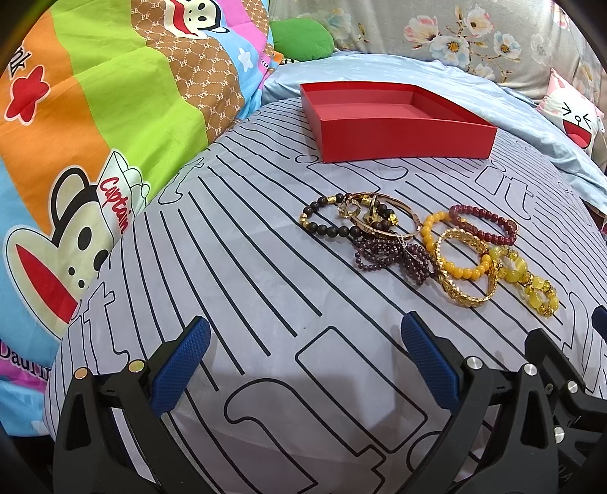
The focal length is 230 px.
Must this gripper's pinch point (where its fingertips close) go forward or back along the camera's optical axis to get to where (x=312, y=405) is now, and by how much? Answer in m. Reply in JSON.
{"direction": "back", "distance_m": 0.033}

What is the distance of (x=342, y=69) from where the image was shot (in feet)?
1.750

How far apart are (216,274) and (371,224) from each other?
4.57 inches

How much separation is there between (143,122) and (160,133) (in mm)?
34

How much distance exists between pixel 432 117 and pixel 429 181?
0.786ft

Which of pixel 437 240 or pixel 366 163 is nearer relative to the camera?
pixel 437 240

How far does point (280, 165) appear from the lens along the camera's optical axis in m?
0.243

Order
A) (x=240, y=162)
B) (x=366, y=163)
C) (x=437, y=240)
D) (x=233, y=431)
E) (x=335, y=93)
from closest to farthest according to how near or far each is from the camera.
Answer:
(x=233, y=431) < (x=437, y=240) < (x=366, y=163) < (x=240, y=162) < (x=335, y=93)

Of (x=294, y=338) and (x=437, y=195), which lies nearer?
(x=294, y=338)

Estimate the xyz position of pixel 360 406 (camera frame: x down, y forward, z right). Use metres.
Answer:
(0.079, 0.094, 0.029)

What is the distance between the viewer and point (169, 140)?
0.850ft

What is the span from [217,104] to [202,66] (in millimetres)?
91

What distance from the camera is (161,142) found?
0.824 feet

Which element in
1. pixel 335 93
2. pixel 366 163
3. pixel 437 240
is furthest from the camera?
pixel 335 93

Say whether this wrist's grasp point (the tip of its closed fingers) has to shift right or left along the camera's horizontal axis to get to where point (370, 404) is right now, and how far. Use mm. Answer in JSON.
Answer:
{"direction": "right", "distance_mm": 34}

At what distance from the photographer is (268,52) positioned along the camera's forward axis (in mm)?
518

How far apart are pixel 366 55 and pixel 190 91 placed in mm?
980

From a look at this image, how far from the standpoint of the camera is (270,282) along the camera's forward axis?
0.149 metres

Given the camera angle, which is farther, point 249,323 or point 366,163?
point 366,163

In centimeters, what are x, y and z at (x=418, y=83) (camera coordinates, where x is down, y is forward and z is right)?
(-40.5, 42.3, 28.5)

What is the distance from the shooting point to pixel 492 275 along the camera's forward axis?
0.127m

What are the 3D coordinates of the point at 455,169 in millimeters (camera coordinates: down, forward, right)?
(-89, 216, 175)

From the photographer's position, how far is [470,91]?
446 millimetres

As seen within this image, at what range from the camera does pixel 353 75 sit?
44.4 centimetres

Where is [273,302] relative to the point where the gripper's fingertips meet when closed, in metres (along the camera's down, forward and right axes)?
(-0.001, 0.010, -0.018)

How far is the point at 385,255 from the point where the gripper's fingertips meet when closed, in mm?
64

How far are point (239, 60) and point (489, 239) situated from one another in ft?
1.689
